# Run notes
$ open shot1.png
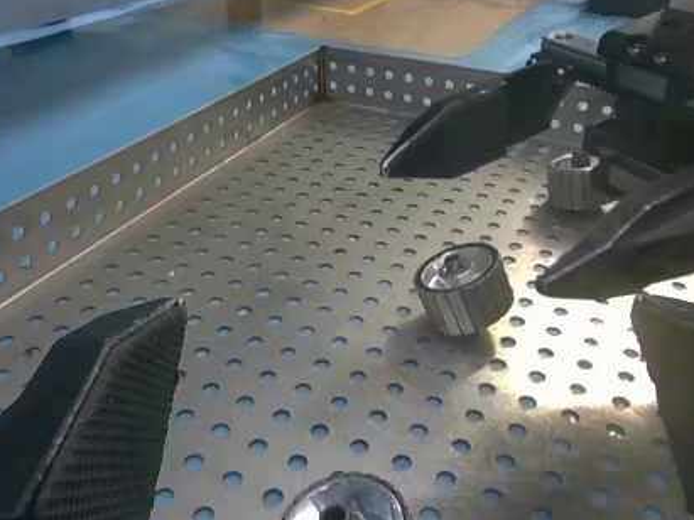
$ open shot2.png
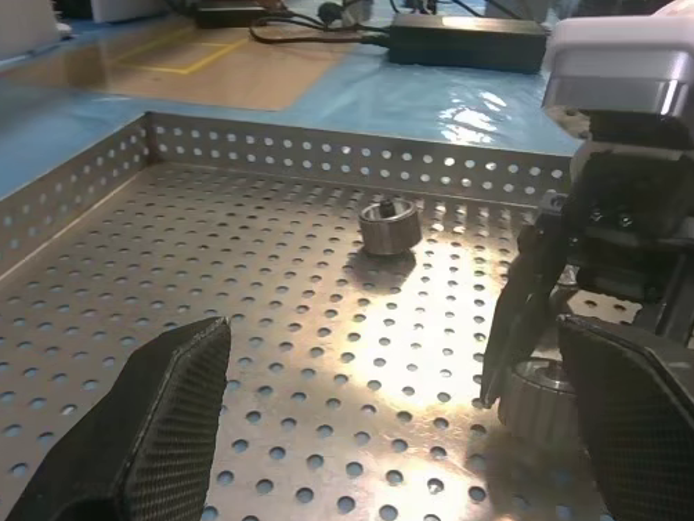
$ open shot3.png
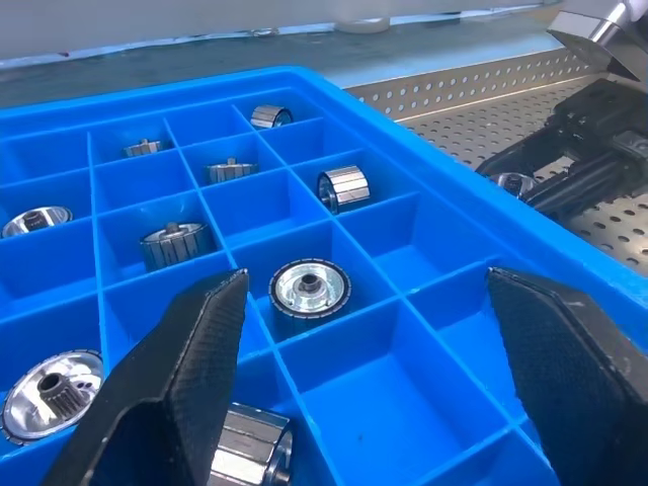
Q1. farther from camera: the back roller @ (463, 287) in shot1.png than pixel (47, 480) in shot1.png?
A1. yes

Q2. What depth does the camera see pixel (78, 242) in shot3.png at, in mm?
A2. about 202 mm

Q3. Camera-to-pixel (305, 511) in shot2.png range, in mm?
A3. about 181 mm

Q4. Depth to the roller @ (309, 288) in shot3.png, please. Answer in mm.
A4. about 176 mm

